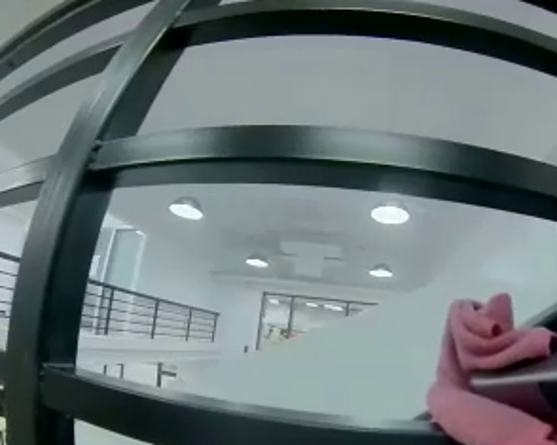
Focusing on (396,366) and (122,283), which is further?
(122,283)

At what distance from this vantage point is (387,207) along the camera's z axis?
3457 millimetres

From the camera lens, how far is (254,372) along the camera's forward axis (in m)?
1.490

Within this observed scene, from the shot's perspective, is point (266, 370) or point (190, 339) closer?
point (266, 370)

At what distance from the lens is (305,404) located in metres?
1.318

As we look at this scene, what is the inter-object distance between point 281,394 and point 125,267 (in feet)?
17.563

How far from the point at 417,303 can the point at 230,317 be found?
7143 mm

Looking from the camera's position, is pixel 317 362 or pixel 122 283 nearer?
pixel 317 362

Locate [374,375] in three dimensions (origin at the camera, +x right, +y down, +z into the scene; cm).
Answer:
(46.1, 78.1, 126.7)

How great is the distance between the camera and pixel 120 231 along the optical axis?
622.4cm

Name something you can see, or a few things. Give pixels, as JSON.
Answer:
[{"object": "cloth", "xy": [491, 425]}]

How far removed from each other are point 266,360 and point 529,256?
264.5 centimetres

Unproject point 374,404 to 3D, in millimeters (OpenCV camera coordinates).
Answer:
(444, 917, 1197)

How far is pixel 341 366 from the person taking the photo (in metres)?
1.347

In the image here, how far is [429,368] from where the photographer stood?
1.185 metres

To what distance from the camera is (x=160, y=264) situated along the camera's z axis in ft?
20.595

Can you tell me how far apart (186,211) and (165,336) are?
327.4cm

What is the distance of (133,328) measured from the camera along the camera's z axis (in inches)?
214.67
